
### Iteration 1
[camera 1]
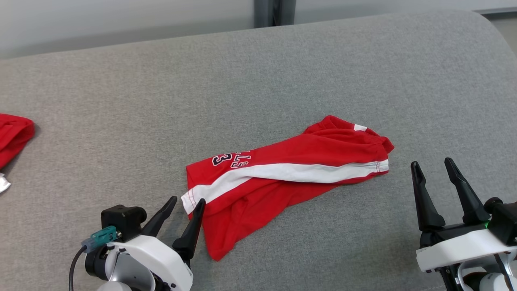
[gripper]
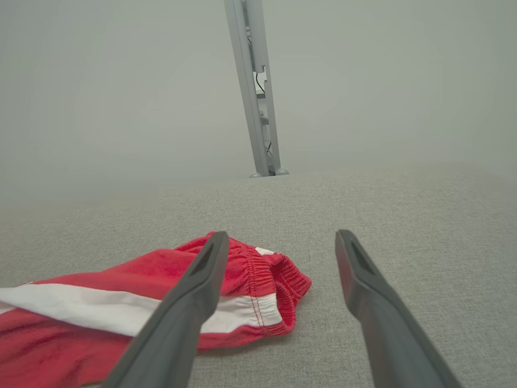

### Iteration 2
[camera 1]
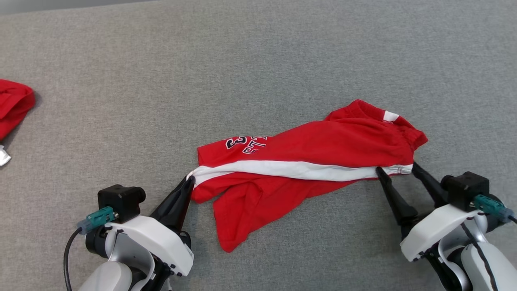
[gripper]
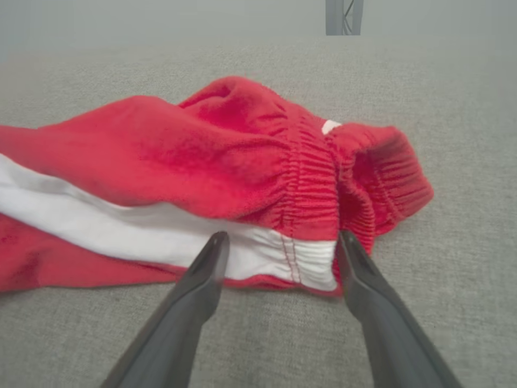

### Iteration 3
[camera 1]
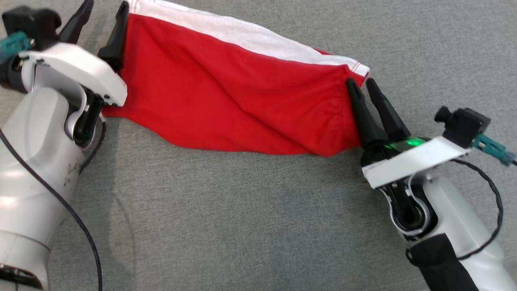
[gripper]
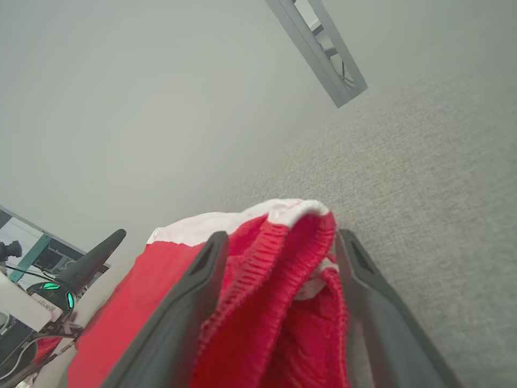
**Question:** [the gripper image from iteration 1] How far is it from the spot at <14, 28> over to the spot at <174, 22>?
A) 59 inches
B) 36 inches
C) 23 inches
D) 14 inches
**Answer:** D)

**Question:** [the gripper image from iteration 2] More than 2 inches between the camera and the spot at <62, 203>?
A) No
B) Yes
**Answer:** B)

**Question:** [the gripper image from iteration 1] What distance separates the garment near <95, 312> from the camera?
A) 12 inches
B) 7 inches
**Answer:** B)

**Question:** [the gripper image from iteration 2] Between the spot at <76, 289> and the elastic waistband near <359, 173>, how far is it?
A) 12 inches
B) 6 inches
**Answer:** B)

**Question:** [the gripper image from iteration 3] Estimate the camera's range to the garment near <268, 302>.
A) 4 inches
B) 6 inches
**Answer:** A)

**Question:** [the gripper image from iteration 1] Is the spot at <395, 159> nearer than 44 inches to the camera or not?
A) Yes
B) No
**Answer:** A)

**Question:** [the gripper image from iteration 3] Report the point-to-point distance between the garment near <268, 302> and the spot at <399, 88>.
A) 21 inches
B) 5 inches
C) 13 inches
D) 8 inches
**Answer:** D)

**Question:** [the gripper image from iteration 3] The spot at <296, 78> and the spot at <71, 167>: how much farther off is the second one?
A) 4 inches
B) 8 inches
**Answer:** B)

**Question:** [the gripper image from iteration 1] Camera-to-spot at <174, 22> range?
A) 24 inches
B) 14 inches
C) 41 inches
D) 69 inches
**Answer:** A)

